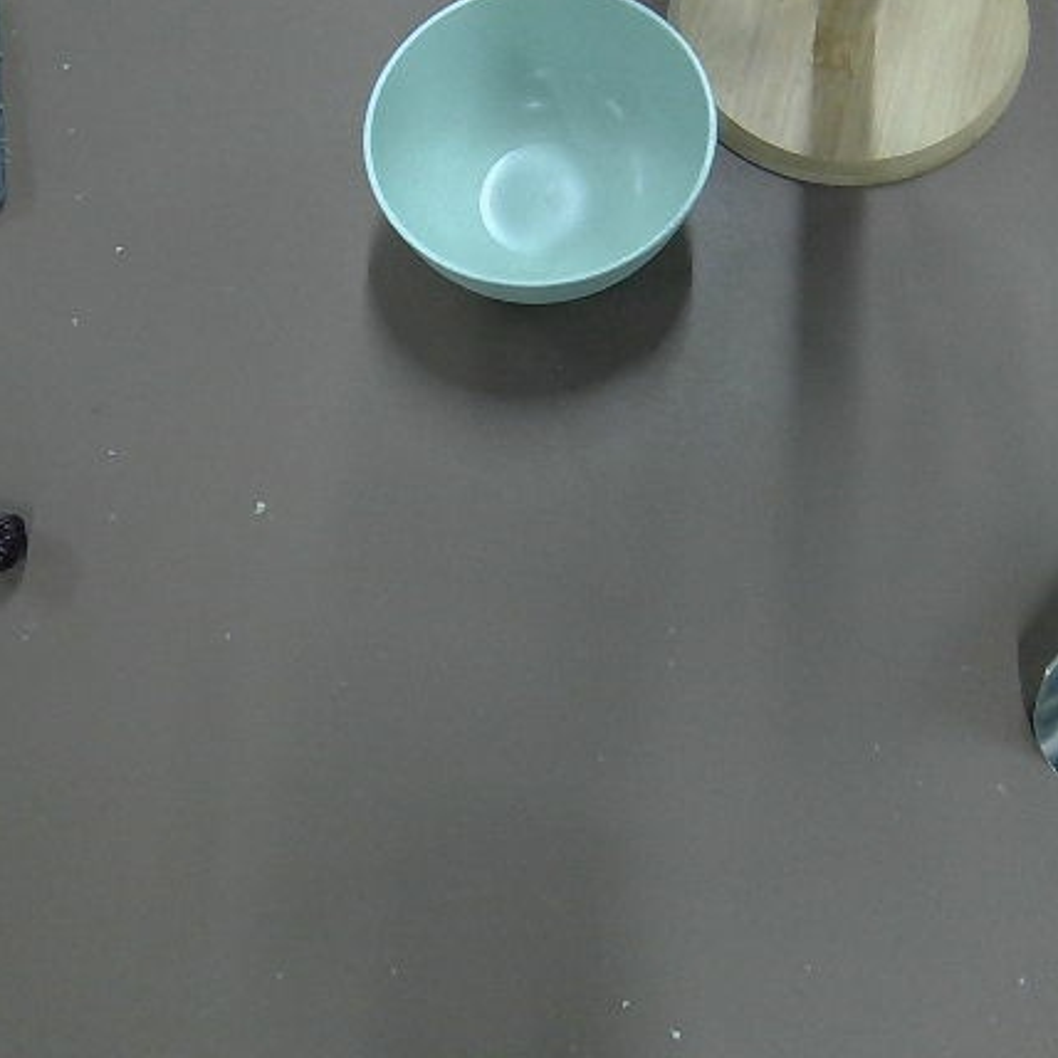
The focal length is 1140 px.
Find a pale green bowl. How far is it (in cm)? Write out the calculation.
Pixel: (542, 119)
Opposite edges: (423, 254), (659, 18)
Size in the image = √((659 − 423)² + (254 − 18)²) = 334 px
Physical size ≈ 12.9 cm
Depth = focal length × physical size / size in the image = 1140 × 12.9 / 334 = 44.0 cm
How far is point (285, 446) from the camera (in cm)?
47.0
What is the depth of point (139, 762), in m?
0.439
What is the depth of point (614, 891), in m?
0.408
